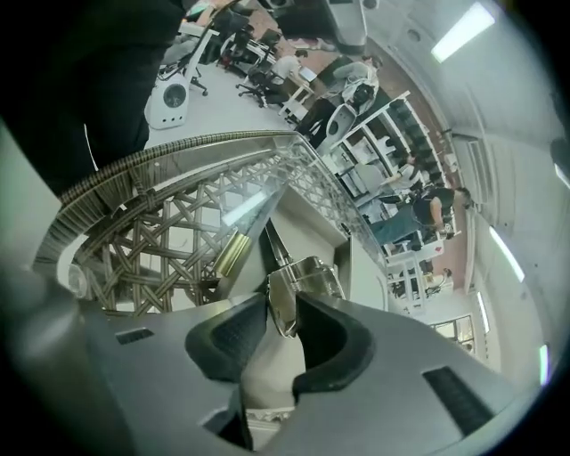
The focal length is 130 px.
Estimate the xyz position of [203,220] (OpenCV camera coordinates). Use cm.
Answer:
(-9.1, -0.7, 13.9)

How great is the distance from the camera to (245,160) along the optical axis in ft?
0.707

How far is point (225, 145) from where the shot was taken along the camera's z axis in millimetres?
192

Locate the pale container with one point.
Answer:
(308,231)

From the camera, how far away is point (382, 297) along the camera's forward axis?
0.218 metres

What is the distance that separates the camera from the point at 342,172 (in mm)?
2277

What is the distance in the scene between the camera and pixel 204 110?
3.434 ft

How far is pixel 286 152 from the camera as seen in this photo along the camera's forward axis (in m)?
0.310

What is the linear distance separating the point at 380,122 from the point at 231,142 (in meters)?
2.877

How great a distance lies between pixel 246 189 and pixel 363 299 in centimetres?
24.3

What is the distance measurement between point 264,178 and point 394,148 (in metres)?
2.684

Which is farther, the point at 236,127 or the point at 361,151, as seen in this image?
the point at 361,151

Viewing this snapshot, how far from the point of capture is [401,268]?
2.537 m

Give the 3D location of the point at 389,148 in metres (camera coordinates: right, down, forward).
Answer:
(1.792, -1.315, 1.720)

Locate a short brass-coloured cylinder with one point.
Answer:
(231, 253)

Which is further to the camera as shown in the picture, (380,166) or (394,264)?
(380,166)

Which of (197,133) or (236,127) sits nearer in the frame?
(197,133)

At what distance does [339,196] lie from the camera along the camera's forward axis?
392 millimetres

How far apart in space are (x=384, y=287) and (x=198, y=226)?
0.356 metres
